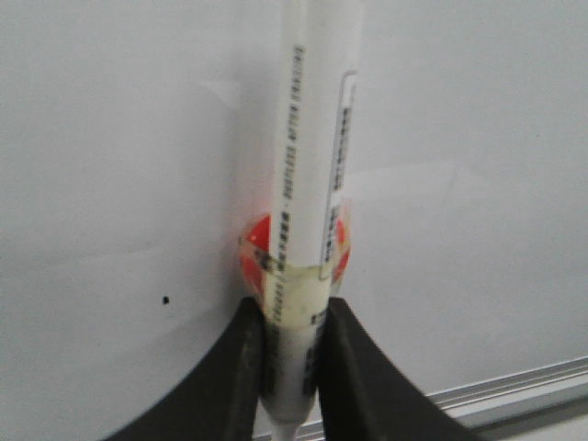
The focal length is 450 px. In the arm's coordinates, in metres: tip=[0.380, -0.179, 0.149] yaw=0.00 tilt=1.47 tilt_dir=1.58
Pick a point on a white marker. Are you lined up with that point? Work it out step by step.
White marker: pixel (322, 28)
Where the gripper would land, going straight down: (292, 330)
Error right in the picture ~ 0.004 m
Error up in the picture ~ -0.005 m (as if seen from straight overhead; perspective puts the point's pixel above the landing spot)
Picture right, in the arm's axes = (cos(yaw), sin(yaw)) = (cos(0.00), sin(0.00)) = (1.000, 0.000)
Picture up, in the arm's axes = (-sin(yaw), cos(yaw)) = (0.000, 1.000)
Move = error right * picture right + error up * picture up = 0.004 * (1.000, 0.000) + (-0.005) * (0.000, 1.000) = (0.004, -0.005) m
New position = tip + move = (0.380, -0.179) + (0.004, -0.005) = (0.384, -0.184) m
Length of the move = sqrt(0.004**2 + (-0.005)**2) = 0.006 m
Lined up (within 0.02 m)? 0.006 < 0.02, so yes
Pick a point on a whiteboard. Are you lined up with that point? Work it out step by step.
Whiteboard: pixel (138, 109)
Where the gripper would land, going straight down: (292, 330)
Error right in the picture ~ -0.034 m
Error up in the picture ~ 0.008 m
Picture right, in the arm's axes = (cos(yaw), sin(yaw)) = (cos(0.00), sin(0.00)) = (1.000, 0.000)
Picture up, in the arm's axes = (-sin(yaw), cos(yaw)) = (0.000, 1.000)
Move = error right * picture right + error up * picture up = -0.034 * (1.000, 0.000) + 0.008 * (0.000, 1.000) = (-0.034, 0.008) m
New position = tip + move = (0.380, -0.179) + (-0.034, 0.008) = (0.346, -0.171) m
Length of the move = sqrt((-0.034)**2 + 0.008**2) = 0.035 m
Lined up (within 0.02 m)? 0.035 >= 0.02, so no
